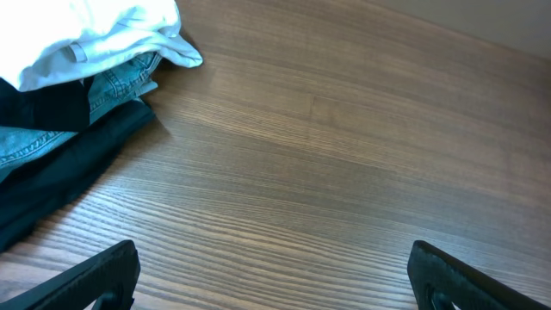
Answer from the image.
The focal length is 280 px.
> gripper-frame offset to the denim garment at x=116, y=86, in millimeters? Roughly is fine. Just the number. Use signs: + is right and down and forward.
-188, -1, +258
> Looking at the wrist camera feed, what's the up/down separation between the white T-shirt at x=113, y=34 and the gripper's pointing line, in millimeters? Roughly is fine. Just the number. Positive means down.
-58
> Operator check: the black garment at x=59, y=164 left or right of TCP?
left
